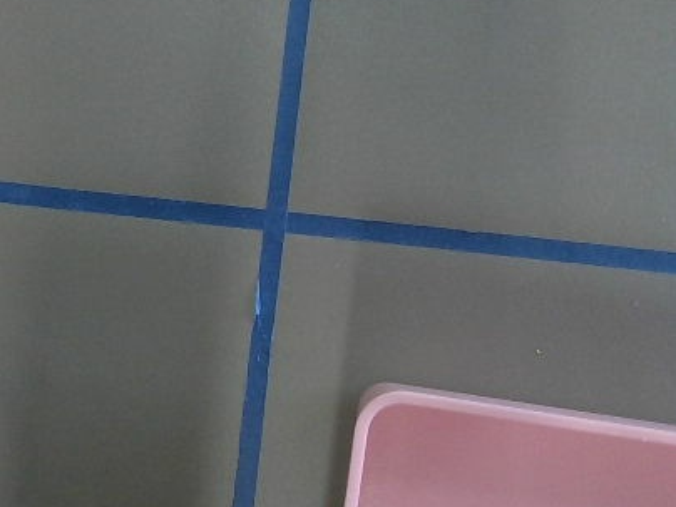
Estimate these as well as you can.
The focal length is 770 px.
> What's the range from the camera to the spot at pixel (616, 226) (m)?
0.364 m
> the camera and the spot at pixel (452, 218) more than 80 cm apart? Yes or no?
No
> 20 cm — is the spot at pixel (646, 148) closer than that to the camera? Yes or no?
No
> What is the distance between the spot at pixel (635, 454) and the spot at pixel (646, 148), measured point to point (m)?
0.139 m
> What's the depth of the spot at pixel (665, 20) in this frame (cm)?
36.8 cm
